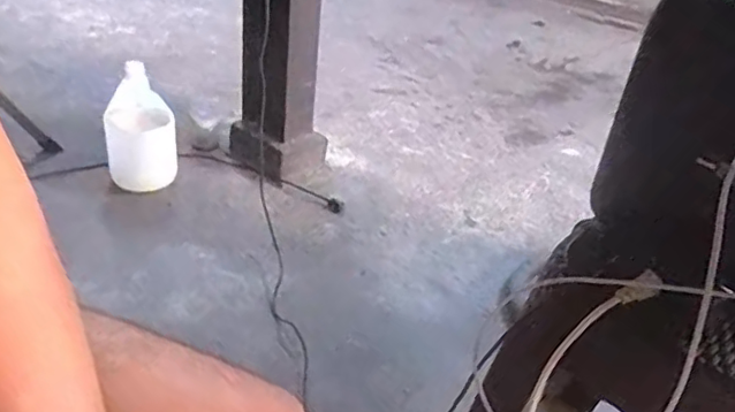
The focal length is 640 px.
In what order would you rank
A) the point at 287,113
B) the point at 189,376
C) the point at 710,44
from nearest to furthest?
the point at 189,376
the point at 710,44
the point at 287,113

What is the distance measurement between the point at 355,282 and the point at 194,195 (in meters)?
0.501

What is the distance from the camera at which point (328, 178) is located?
1742 mm

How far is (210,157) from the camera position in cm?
174.9

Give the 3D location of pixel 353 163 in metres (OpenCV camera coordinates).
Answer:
(-0.042, -0.124, 1.899)

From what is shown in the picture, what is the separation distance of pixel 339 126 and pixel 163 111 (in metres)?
0.762

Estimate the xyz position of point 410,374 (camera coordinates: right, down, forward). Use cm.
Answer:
(7.8, 30.5, 116.5)

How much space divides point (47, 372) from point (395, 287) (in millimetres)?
1104

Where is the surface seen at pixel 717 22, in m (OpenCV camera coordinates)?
(0.317, -0.167, 0.585)

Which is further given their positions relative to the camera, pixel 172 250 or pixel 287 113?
pixel 287 113

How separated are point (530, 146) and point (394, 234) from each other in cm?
95.2

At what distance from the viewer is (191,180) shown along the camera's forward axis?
65.24 inches

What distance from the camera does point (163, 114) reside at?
5.198 ft

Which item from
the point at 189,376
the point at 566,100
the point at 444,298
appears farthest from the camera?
the point at 566,100

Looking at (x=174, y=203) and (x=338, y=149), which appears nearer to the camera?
(x=174, y=203)

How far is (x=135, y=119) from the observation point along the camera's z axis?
1545 mm

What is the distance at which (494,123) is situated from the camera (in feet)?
8.124

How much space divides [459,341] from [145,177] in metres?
0.858

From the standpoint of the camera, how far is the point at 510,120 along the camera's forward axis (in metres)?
2.447

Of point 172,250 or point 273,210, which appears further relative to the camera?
point 273,210

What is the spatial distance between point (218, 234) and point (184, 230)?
3.10 inches

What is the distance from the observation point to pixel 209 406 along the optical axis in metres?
0.425

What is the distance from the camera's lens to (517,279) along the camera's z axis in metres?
1.369
